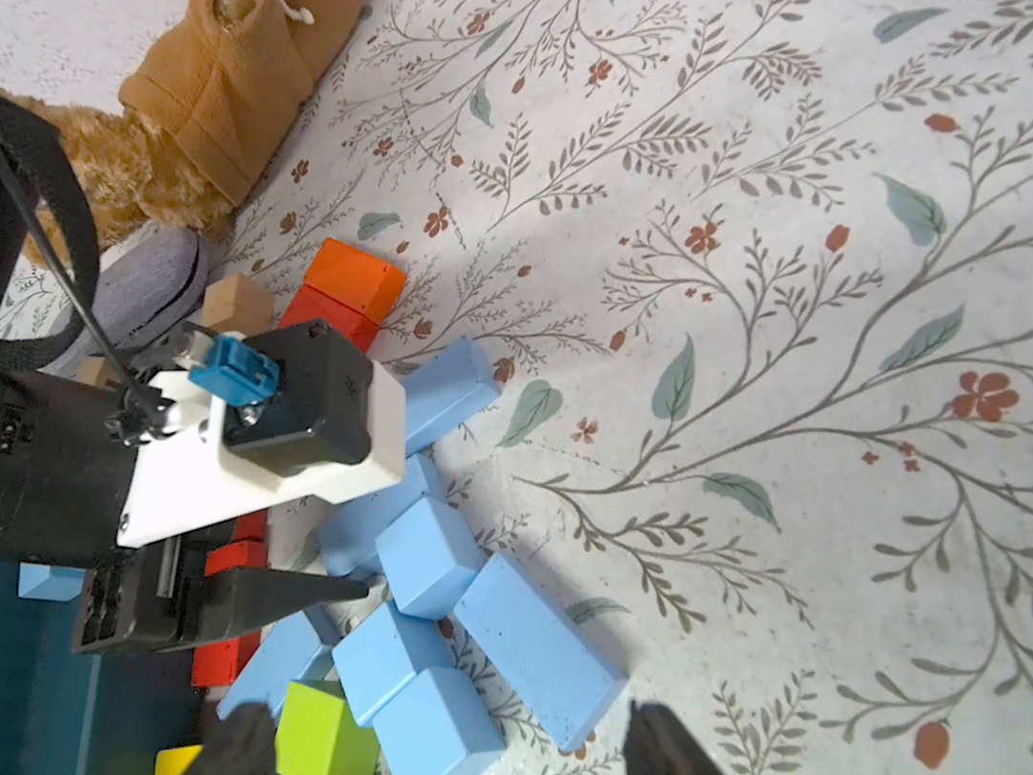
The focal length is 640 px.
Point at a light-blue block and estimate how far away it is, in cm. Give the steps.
Location: (549, 663)
Opposite edges: (506, 679), (571, 618)
Apparent size = √((571 − 506)² + (679 − 618)²) = 89 px
True size ≈ 3.1 cm
Distance = focal length × true size / apparent size = 640 × 3.1 / 89 = 22.3 cm
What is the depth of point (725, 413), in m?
0.232
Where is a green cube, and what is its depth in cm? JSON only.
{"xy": [327, 750], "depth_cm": 23.6}
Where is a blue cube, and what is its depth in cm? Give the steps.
Location: (429, 551)
Opposite edges: (392, 594), (466, 525)
Apparent size = √((466 − 392)² + (594 − 525)²) = 101 px
True size ≈ 3.7 cm
Distance = focal length × true size / apparent size = 640 × 3.7 / 101 = 23.4 cm
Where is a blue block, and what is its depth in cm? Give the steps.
Location: (435, 730)
Opposite edges: (387, 764), (485, 707)
Apparent size = √((485 − 387)² + (764 − 707)²) = 113 px
True size ≈ 3.8 cm
Distance = focal length × true size / apparent size = 640 × 3.8 / 113 = 21.5 cm
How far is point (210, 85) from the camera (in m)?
0.375
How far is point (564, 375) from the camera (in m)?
0.273
